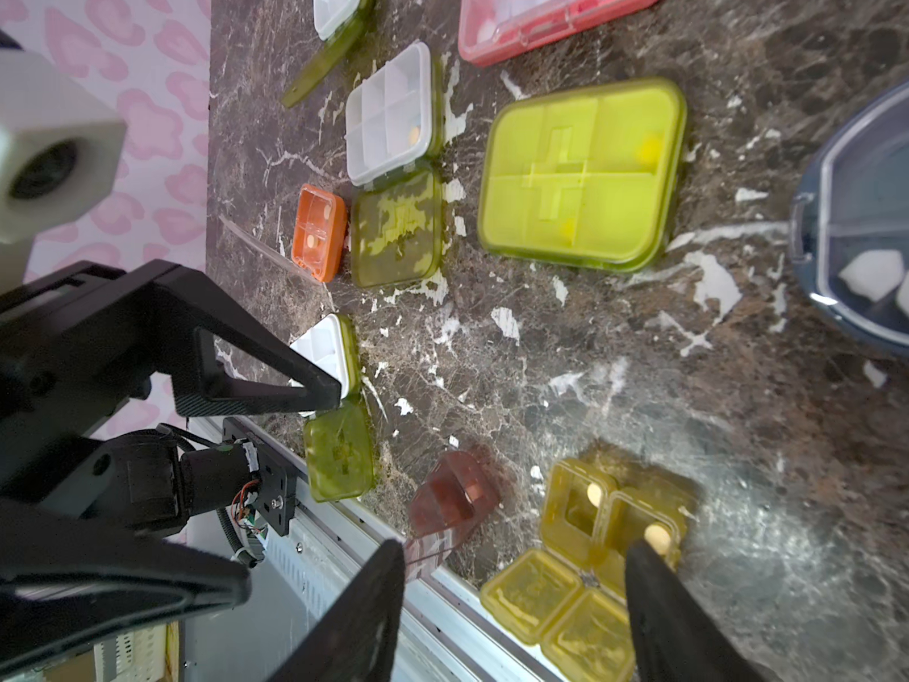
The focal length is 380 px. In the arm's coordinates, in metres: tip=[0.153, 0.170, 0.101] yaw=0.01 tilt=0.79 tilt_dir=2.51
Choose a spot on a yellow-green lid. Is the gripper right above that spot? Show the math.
Yellow-green lid: pixel (584, 150)
Going straight down, the gripper lands at: (648, 461)
Gap right in the image ≈ -0.021 m
Gap up in the image ≈ 0.125 m
Image right, in the arm's axes = (cos(yaw), sin(yaw)) = (cos(0.01), sin(0.01)) = (1.000, 0.010)
Image up, in the arm's axes = (-sin(yaw), cos(yaw)) = (-0.010, 1.000)
Move = gap right × image right + gap up × image up = -0.021 × (1.000, 0.010) + 0.125 × (-0.010, 1.000) = (-0.022, 0.125) m
Goal = tip + move = (0.153, 0.170) + (-0.022, 0.125) = (0.131, 0.295) m
Distance to move = √((-0.022)² + 0.125²) = 0.127 m
Lined up (within 0.02 m)? 0.127 ≥ 0.02, so no
